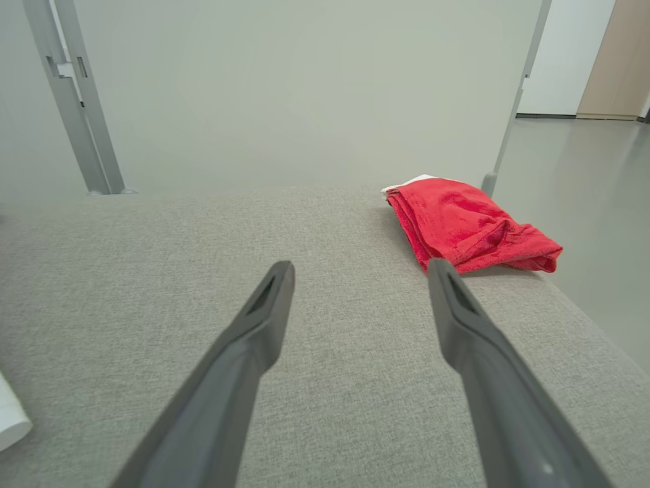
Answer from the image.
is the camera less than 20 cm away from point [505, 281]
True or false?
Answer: False.
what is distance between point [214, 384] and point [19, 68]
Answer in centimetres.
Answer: 84.0 cm.
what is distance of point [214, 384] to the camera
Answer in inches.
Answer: 2.7 in.
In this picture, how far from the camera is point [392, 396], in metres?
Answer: 0.212 m.
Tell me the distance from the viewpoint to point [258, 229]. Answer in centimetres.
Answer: 36.8 cm.
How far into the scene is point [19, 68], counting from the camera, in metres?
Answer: 0.614 m.
